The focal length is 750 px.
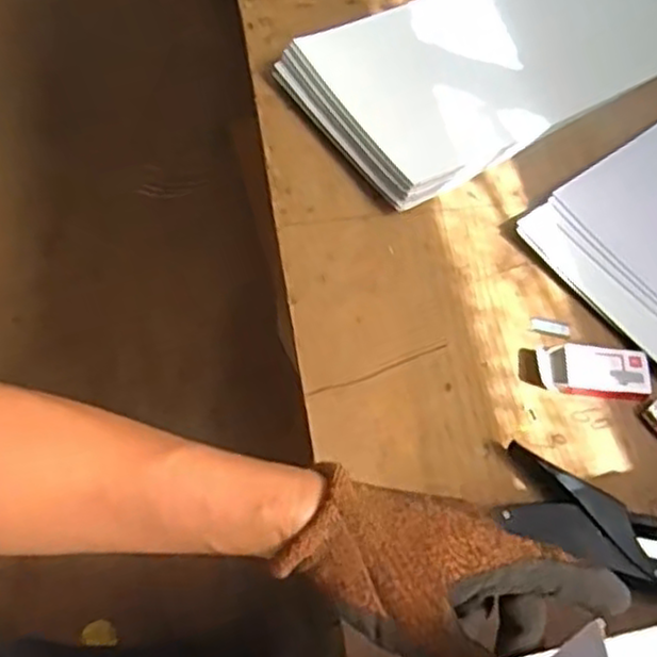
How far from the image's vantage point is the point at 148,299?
1.82 m

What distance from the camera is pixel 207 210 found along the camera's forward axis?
6.051ft

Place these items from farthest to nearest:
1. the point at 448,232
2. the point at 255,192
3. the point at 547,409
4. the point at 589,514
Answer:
the point at 255,192
the point at 448,232
the point at 547,409
the point at 589,514

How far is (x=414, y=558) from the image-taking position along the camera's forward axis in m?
0.34

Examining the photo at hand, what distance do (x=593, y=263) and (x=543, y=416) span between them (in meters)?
0.16

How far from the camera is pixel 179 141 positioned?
6.195 feet

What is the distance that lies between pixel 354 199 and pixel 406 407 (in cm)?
21.7

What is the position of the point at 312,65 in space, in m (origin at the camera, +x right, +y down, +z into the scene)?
(-0.016, -0.263, 0.729)

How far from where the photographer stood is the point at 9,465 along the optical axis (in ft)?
1.12

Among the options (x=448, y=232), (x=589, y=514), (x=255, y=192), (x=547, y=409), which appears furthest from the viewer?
(x=255, y=192)

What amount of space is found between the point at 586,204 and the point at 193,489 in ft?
1.72

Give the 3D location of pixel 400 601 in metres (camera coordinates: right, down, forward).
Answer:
(0.032, 0.116, 0.333)

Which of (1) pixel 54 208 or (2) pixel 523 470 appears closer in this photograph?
(2) pixel 523 470

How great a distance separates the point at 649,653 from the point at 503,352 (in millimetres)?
298

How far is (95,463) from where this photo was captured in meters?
0.35

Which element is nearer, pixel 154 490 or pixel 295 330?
pixel 154 490

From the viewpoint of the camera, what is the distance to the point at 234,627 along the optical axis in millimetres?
1296

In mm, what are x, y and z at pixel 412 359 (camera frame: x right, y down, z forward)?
(70, 24, 619)

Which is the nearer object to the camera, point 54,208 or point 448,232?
point 448,232

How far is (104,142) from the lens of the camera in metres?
1.89

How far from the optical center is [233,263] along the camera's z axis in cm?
179.9

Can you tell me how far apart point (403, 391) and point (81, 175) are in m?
1.51

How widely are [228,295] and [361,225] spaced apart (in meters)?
1.14
